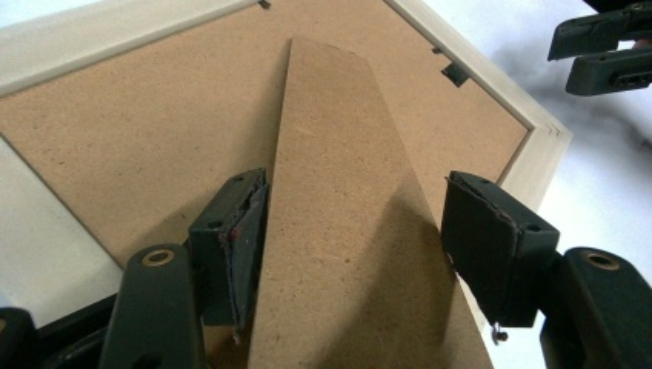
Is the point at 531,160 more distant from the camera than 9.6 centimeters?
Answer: yes
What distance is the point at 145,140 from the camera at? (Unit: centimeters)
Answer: approximately 12.5 centimeters
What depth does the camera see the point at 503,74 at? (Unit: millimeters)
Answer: approximately 216 millimeters
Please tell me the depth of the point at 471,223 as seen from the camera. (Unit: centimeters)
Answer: approximately 8.3 centimeters
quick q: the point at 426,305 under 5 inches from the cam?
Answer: yes
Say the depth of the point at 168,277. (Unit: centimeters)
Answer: approximately 6.0 centimeters
